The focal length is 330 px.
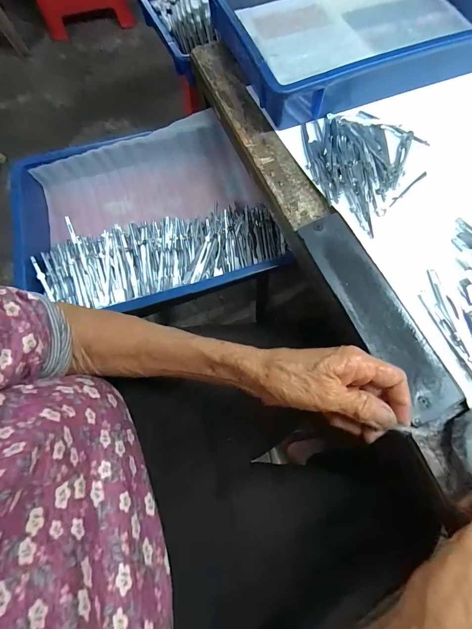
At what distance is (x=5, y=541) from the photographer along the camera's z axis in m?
0.228

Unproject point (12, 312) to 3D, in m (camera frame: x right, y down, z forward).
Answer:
(-0.165, -0.007, 0.271)

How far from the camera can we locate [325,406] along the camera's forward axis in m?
0.245

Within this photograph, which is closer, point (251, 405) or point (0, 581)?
point (0, 581)

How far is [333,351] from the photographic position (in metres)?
0.258

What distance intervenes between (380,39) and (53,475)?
2.184 feet

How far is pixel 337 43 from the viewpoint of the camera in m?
0.417

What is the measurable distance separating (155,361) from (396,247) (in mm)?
274

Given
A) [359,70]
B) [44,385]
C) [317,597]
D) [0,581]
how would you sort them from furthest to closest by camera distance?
[317,597], [359,70], [44,385], [0,581]

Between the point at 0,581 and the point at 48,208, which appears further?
the point at 48,208

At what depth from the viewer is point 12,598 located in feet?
0.734

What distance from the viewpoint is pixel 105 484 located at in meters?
0.285

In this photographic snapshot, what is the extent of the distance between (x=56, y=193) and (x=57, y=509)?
503mm

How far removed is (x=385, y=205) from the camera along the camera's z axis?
36.0 cm

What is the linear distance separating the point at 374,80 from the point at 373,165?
11.8 centimetres

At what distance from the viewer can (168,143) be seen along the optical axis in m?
0.548

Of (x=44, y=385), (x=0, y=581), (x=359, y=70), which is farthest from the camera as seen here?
(x=359, y=70)

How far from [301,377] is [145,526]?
0.165m

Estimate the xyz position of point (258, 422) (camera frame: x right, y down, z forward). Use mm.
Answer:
(31, 122, 441)

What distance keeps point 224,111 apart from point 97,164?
0.852 ft

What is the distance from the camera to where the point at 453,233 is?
348 millimetres

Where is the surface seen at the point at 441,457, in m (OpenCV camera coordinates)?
(0.178, 0.117, 0.300)

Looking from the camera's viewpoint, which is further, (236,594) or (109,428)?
(236,594)
